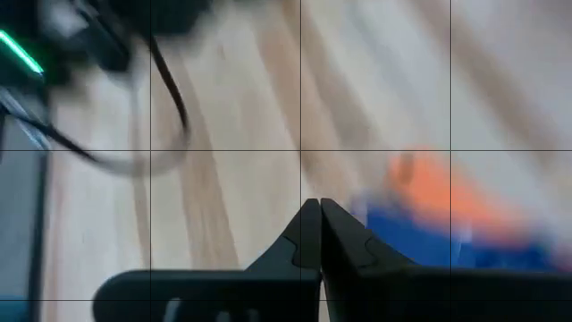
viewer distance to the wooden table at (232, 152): 12.4 inches.
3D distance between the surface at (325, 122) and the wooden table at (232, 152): 4.1 inches.
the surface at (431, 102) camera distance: 10.8 inches.
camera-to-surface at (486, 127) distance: 10.0 inches.
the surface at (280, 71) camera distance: 13.2 inches.
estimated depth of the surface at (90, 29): 9.2 inches.
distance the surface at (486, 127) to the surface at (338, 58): 6.3 inches.
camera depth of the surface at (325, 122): 11.7 inches.
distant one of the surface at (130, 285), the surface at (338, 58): The surface at (338, 58).
